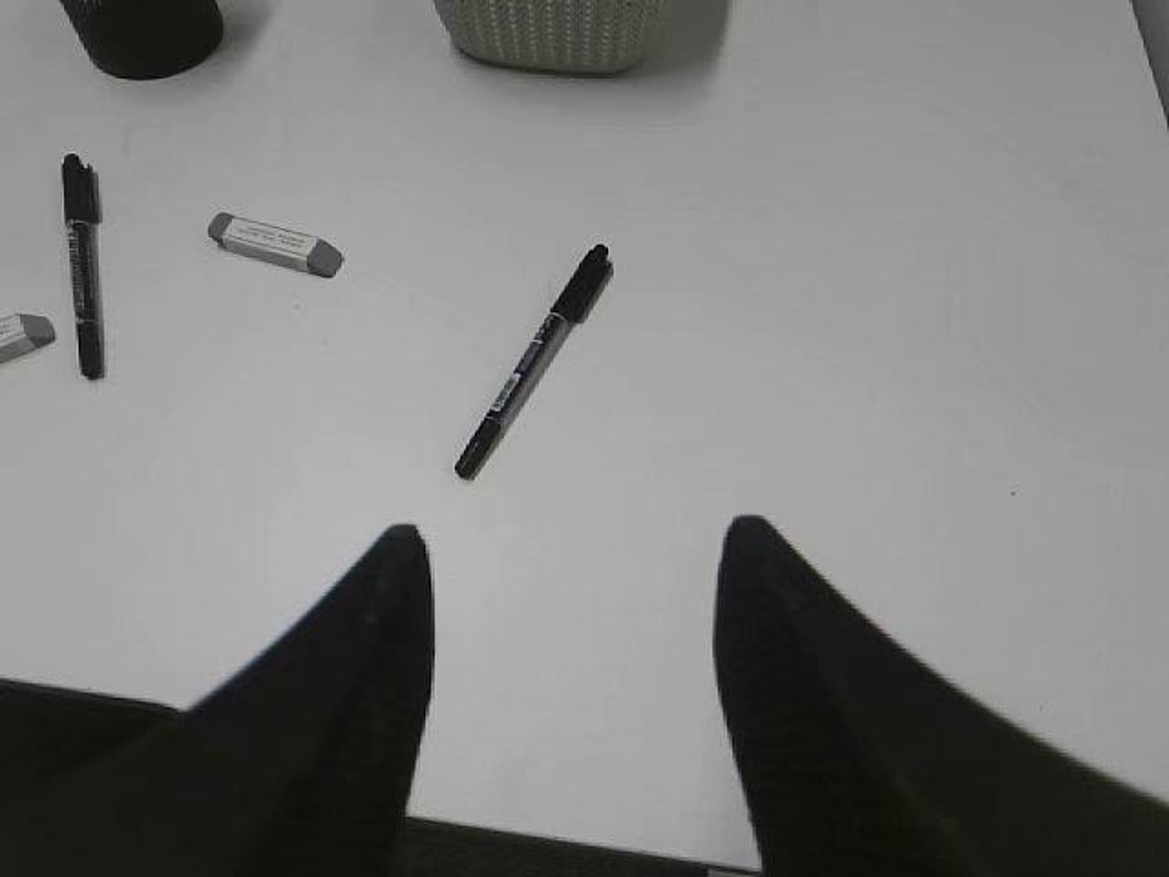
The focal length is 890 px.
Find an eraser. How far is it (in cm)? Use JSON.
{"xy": [242, 236], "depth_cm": 44.0}
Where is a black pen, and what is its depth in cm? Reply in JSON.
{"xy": [581, 291], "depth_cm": 42.8}
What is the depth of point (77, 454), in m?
0.389
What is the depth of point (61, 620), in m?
0.352
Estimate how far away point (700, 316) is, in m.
0.433
